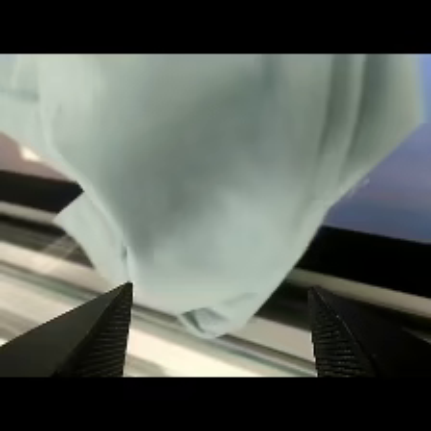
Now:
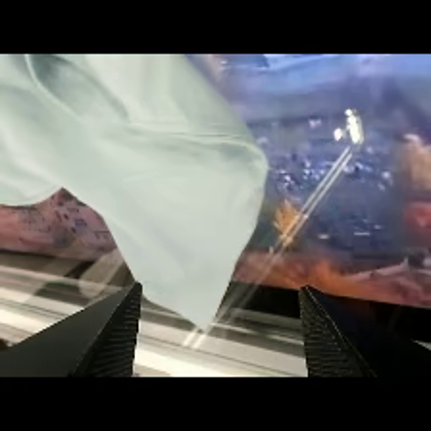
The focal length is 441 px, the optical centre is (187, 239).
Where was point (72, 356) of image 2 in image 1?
on the gripper
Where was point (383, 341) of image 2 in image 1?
on the gripper
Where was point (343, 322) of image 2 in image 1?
on the gripper
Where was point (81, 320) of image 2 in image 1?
on the gripper
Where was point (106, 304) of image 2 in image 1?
on the gripper
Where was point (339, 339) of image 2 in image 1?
on the gripper
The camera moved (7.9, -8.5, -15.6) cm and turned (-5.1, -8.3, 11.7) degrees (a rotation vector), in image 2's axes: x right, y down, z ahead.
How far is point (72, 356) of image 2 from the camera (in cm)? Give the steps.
Match in image 1: it moves with the camera, so can't triangulate
Estimated depth ≈ 12.2 cm
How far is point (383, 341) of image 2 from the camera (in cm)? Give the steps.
Match in image 1: it moves with the camera, so can't triangulate
Estimated depth ≈ 12.4 cm
